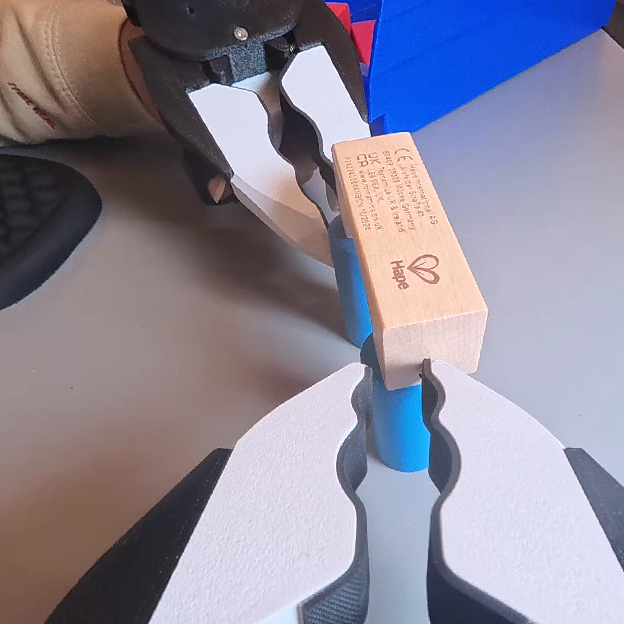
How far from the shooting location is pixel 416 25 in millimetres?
308

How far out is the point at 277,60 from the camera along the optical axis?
0.836ft

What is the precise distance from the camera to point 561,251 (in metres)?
0.262

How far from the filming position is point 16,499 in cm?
21.6

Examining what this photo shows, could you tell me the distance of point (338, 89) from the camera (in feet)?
0.796

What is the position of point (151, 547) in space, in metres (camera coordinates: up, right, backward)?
(-0.037, -0.024, -0.076)

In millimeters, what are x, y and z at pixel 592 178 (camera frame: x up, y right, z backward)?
(83, 180, -301)

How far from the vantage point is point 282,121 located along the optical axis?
0.263 meters

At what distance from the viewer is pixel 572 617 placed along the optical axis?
53mm

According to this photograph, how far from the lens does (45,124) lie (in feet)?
1.259

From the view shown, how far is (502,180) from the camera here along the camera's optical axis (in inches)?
12.35
